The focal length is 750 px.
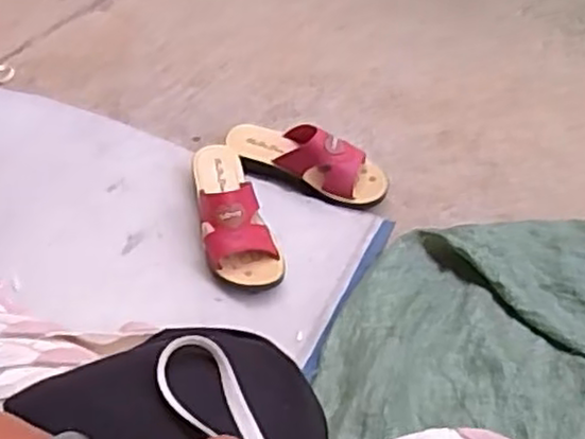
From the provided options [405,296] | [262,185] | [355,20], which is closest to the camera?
[405,296]

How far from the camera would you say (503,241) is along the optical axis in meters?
0.945

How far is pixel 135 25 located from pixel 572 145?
0.724m

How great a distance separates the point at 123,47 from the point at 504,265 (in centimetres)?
69.4

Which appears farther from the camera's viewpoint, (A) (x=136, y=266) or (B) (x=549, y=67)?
(B) (x=549, y=67)

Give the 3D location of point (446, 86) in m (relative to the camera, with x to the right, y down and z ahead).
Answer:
(0.245, -0.212, 1.182)

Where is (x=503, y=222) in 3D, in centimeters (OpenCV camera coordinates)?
(27.9, 0.3, 98.3)

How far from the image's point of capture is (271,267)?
0.901 metres

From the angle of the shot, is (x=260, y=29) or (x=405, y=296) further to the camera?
(x=260, y=29)

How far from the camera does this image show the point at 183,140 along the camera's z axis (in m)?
1.087

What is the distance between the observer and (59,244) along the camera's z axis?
3.202 feet

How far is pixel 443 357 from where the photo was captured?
2.807 ft

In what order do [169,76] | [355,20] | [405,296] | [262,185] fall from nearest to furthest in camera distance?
[405,296], [262,185], [169,76], [355,20]

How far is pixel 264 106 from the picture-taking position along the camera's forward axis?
1.143 metres

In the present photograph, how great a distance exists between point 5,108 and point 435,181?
2.122 ft

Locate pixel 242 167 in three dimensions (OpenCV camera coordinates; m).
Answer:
(-0.069, -0.072, 1.027)

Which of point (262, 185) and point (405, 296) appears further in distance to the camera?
point (262, 185)

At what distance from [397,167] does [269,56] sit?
0.316 metres

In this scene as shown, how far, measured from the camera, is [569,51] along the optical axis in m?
1.242

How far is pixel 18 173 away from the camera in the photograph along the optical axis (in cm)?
104.9

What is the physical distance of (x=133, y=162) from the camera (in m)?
1.046

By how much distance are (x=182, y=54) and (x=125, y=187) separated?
295 mm

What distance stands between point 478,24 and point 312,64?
31.1cm
